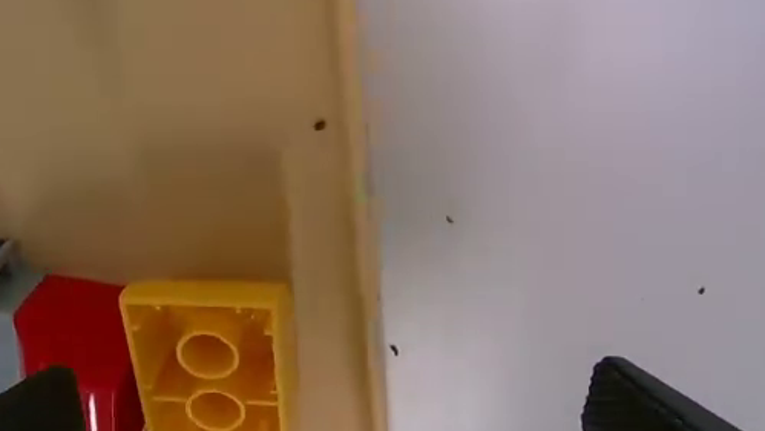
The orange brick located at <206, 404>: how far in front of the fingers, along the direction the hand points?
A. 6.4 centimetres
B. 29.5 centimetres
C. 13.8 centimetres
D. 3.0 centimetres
D
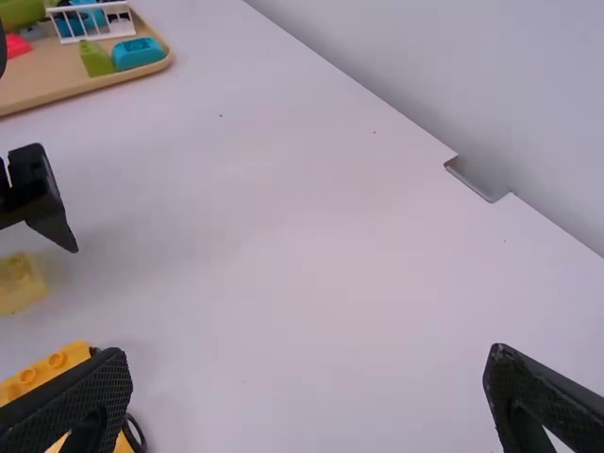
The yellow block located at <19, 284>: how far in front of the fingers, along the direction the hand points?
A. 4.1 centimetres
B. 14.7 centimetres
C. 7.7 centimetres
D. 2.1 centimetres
B
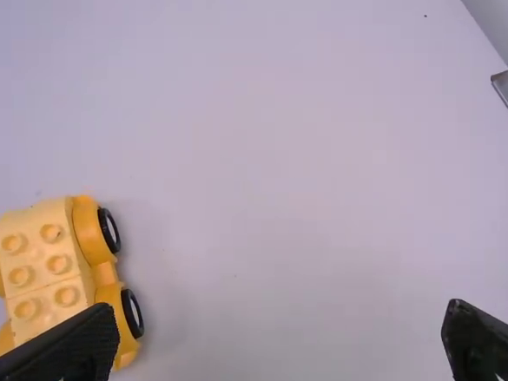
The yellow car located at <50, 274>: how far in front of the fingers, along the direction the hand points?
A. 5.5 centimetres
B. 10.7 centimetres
A
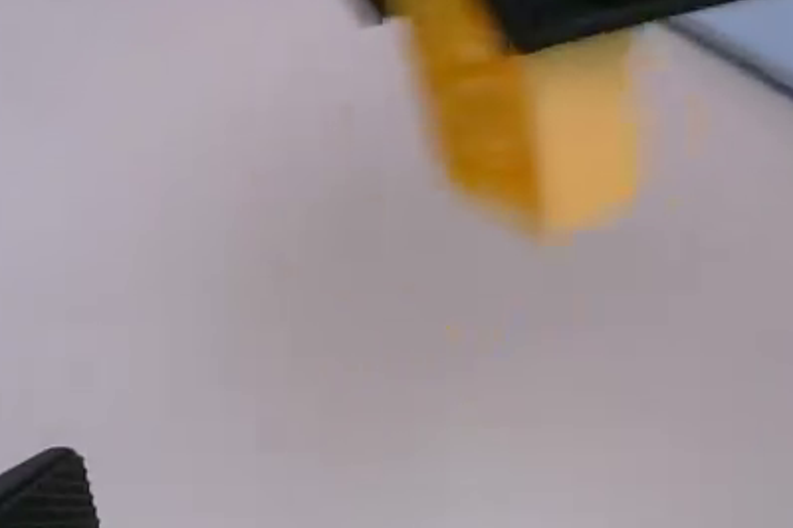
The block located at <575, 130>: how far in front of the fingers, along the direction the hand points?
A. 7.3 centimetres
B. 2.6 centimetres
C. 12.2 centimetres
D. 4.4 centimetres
B
